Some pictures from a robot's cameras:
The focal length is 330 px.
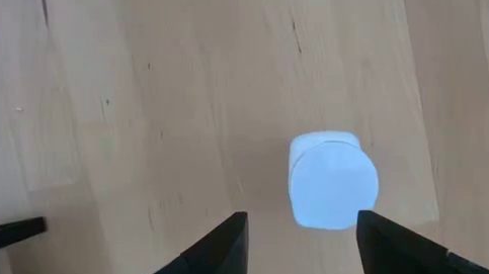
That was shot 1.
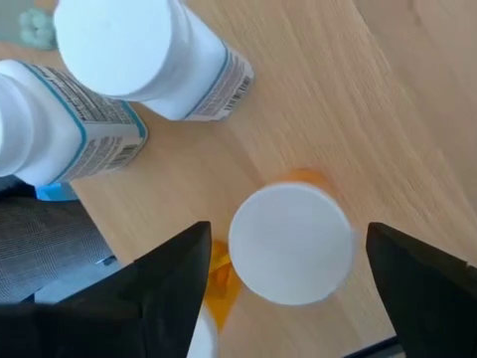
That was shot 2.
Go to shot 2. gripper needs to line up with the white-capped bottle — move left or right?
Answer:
left
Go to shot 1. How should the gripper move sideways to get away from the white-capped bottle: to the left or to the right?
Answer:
left
